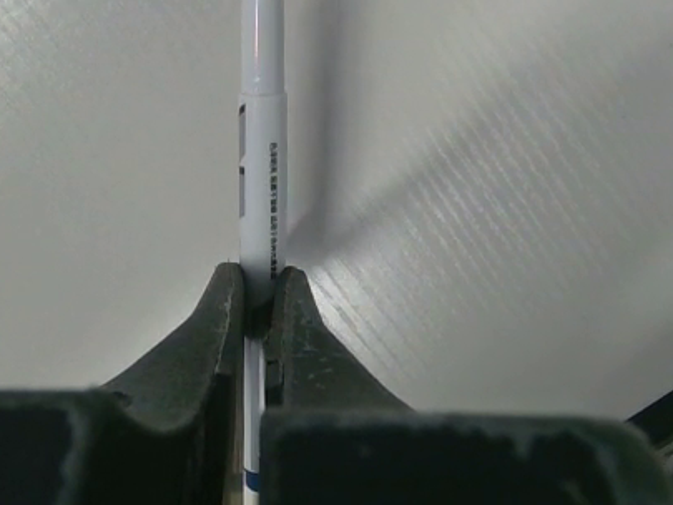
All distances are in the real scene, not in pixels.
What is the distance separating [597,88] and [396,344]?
3.39 inches

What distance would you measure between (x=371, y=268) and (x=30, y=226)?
89mm

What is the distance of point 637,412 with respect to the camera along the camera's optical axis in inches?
8.07

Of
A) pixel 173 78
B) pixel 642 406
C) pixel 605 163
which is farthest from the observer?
pixel 642 406

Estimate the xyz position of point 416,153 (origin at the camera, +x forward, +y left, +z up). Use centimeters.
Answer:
(16.7, -2.0, 2.5)

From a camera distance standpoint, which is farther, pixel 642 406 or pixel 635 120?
pixel 642 406

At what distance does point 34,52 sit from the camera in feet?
0.481

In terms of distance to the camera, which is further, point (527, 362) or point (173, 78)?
point (527, 362)

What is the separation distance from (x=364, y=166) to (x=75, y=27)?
0.078 metres

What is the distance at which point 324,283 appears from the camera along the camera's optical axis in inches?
6.94

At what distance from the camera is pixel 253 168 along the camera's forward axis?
0.421ft

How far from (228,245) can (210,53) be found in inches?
1.93

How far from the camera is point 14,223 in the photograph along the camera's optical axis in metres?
0.161

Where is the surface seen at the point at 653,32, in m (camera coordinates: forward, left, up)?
(0.164, -0.080, 0.055)

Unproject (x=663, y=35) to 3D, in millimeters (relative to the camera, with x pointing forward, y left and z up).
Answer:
(164, -82, 55)

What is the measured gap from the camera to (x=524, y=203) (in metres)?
0.176

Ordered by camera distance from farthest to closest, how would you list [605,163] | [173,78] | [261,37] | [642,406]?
[642,406] → [605,163] → [173,78] → [261,37]

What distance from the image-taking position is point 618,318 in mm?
192

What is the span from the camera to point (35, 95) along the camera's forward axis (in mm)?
150

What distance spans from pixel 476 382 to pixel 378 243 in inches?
2.09

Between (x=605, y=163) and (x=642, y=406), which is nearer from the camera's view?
(x=605, y=163)

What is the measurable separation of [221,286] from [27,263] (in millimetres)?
71

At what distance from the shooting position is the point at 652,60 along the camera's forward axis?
166 mm
